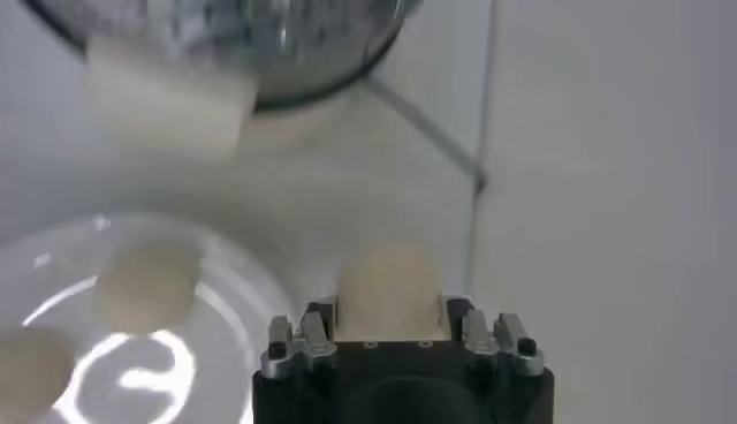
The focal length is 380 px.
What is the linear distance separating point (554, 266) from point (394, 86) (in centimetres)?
31.2

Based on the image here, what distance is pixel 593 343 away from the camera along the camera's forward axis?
0.510 metres

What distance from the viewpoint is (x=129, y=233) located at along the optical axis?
1.111 feet

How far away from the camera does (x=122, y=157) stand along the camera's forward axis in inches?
13.85

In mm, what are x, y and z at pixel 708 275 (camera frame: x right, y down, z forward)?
(533, 90, 593)

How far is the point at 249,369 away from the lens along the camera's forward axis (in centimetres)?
36.5

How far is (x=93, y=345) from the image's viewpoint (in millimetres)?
328

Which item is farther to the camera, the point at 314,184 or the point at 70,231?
the point at 314,184

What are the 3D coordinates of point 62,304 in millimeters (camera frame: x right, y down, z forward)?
(-265, 74, 322)

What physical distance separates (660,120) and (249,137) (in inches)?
24.64

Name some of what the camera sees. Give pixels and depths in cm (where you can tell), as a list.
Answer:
- white plate [236,312]: 36.6 cm
- steamer [232,39]
- white table [347,174]: 42.2 cm

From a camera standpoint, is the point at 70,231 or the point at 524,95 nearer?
the point at 70,231

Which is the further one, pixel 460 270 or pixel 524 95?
pixel 524 95

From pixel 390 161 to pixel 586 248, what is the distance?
30.6 cm

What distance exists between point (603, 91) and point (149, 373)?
681mm

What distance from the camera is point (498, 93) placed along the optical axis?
0.500 m

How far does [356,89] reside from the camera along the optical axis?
1.432ft

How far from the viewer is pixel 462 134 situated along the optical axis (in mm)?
476
